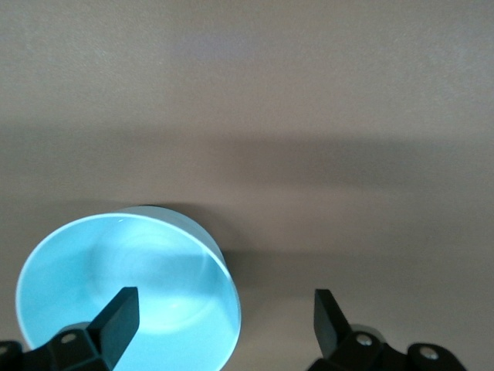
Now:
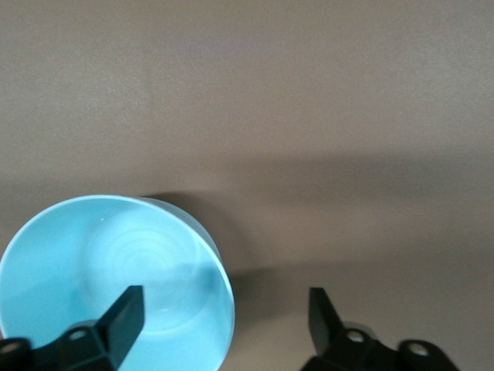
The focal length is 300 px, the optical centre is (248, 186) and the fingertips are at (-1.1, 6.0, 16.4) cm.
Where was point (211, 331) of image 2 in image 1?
[218, 324]
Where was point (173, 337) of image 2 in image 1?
[181, 330]
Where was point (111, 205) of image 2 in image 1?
[120, 218]
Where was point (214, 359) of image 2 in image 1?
[221, 354]
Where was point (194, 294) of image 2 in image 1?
[199, 290]
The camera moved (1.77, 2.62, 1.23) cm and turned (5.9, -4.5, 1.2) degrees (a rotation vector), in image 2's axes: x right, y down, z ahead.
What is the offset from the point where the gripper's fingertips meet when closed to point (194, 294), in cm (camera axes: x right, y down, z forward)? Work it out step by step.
In image 1: (199, 290)
Lens distortion: small
With the camera's turn undone = (199, 290) rotated by (-5.9, 4.5, -1.2) degrees = (224, 326)
Parallax in y = 326 - 294 = 32 px
Pixels from centre = 326 - 186 = 140 px
Depth = (focal length × move down - pixels from centre × move ahead) / parallax = (300 × 2.62 - 140 × 1.23) / 32 = (786 - 172.2) / 32 = 613.8 / 32 = 19.2 cm
Right of the camera = (x - centre x) × depth / focal length = (194 - 248) × 19.2 / 300 = -3.5 cm
Down from the camera = (y - centre y) × depth / focal length = (294 - 186) × 19.2 / 300 = 6.9 cm
From the fingertips = (right, down, depth) - fingertips = (-3.5, 6.9, 19.2) - (-1.1, 6.0, 16.4) = (-2.4, 0.9, 2.8) cm
Would the fingertips close on that exact spot? no
